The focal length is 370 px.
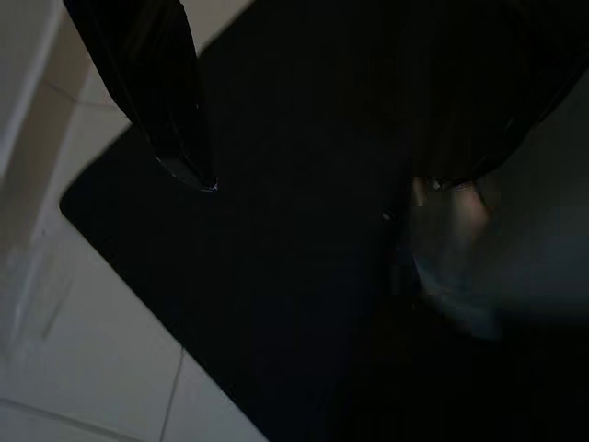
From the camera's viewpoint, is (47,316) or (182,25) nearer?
(182,25)

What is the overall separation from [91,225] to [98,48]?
2.053 feet

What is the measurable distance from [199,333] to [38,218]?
35.0cm

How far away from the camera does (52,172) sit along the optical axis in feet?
2.090

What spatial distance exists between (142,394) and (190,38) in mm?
600

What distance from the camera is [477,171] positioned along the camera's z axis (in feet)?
0.284

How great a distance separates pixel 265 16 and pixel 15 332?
675mm

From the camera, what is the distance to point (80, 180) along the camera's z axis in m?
0.624

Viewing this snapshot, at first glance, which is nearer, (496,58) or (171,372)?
(496,58)

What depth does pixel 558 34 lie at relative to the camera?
0.200ft

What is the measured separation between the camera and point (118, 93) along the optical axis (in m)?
0.067

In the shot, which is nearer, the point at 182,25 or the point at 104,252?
the point at 182,25

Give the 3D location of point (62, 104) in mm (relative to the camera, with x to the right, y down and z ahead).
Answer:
(-424, -228, 662)

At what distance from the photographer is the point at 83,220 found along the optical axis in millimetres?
611

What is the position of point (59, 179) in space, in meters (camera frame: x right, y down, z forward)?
(-0.408, -0.087, 0.629)

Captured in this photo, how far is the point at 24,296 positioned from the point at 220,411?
37.5cm

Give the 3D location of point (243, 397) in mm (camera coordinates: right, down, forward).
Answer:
(-74, 248, 534)

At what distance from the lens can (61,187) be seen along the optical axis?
62.7 centimetres

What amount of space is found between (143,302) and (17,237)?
0.254 m

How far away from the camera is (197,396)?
546 mm

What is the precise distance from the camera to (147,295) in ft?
1.889
